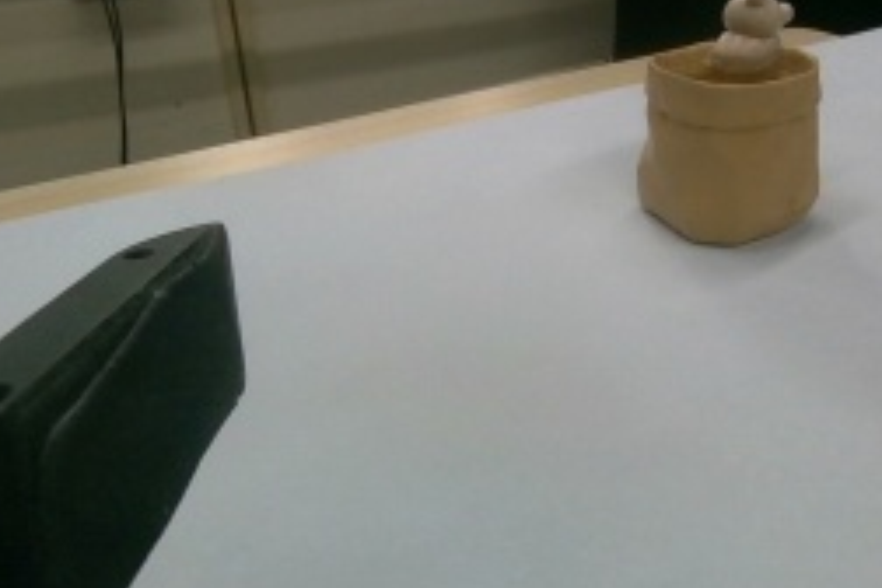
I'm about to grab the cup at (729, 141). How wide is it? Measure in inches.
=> 3.0 inches.
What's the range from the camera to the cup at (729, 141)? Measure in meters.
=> 0.319 meters.
